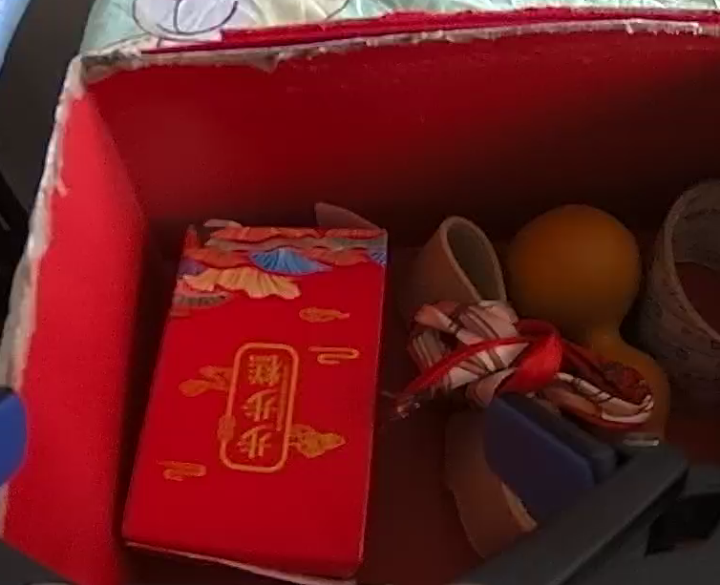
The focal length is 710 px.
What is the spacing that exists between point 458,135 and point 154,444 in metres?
0.16

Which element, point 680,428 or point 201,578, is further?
point 680,428

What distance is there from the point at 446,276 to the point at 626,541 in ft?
0.63

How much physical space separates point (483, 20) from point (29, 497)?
19.7 centimetres

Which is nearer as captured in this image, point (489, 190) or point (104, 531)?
point (104, 531)

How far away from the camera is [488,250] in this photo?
0.28 meters

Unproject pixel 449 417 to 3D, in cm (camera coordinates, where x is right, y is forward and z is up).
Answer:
(3.5, 27.4, -4.9)

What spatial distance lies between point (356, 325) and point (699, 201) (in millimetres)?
157

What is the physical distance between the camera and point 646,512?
0.269ft

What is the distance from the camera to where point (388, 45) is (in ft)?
0.72

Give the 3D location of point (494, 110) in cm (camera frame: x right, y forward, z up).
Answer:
(5.0, 25.1, 6.6)

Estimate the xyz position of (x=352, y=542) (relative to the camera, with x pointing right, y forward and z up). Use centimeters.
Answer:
(-0.1, 22.0, -8.1)

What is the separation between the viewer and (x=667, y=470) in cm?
9.0

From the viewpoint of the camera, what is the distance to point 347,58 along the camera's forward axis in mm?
224

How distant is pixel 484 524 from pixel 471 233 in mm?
114

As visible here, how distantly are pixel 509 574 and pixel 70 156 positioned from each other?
18.2cm

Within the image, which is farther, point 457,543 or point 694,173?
point 694,173

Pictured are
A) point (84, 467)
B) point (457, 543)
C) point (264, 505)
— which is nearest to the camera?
point (84, 467)

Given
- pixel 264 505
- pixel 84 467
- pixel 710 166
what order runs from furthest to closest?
1. pixel 710 166
2. pixel 264 505
3. pixel 84 467

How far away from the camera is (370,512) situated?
0.877ft

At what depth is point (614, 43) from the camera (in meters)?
0.23

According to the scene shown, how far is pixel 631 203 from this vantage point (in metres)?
0.31

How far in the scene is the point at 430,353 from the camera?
0.840 feet
